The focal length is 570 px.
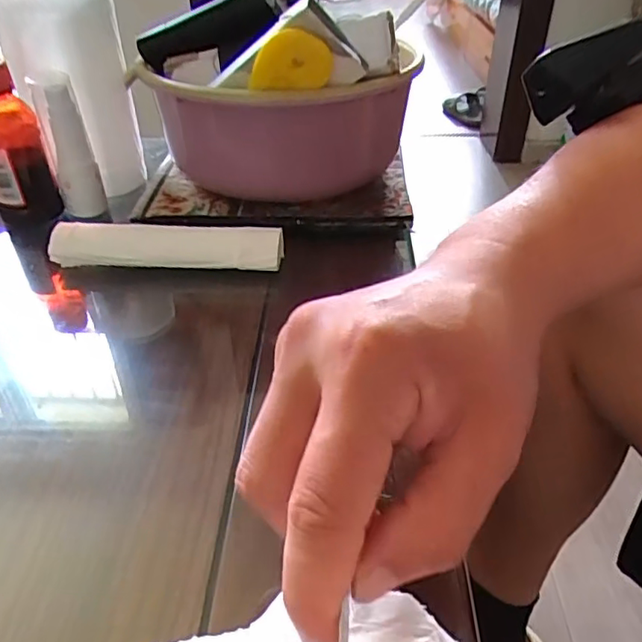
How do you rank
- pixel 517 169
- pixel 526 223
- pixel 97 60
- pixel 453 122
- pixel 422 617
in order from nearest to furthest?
pixel 422 617
pixel 526 223
pixel 97 60
pixel 517 169
pixel 453 122

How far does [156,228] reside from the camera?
0.37m

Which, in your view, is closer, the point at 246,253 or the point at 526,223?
the point at 526,223

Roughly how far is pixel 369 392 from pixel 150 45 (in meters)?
0.36

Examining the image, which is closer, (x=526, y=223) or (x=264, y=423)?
(x=264, y=423)

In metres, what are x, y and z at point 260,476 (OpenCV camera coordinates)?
(-0.019, 0.048, 0.177)

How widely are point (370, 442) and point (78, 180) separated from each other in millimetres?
339

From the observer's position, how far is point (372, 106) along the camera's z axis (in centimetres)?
37.5

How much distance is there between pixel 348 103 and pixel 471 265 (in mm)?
196

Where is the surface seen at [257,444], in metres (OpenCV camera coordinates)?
(-0.020, 0.038, 0.178)

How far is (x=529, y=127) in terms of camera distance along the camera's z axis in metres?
1.73

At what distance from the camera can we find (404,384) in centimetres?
16.2

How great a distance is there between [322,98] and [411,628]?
291 millimetres

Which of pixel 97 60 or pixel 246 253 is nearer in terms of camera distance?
pixel 246 253

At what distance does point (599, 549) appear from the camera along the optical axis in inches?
28.51

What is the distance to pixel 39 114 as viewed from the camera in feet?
1.27

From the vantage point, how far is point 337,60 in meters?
0.34

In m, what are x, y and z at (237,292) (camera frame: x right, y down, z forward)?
(-0.054, -0.019, 0.372)

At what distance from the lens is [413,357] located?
0.533ft

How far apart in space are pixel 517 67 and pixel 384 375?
175.8 centimetres

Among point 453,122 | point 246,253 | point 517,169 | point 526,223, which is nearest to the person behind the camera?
point 526,223

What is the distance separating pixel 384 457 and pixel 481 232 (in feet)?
0.36

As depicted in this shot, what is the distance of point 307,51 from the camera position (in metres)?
0.33
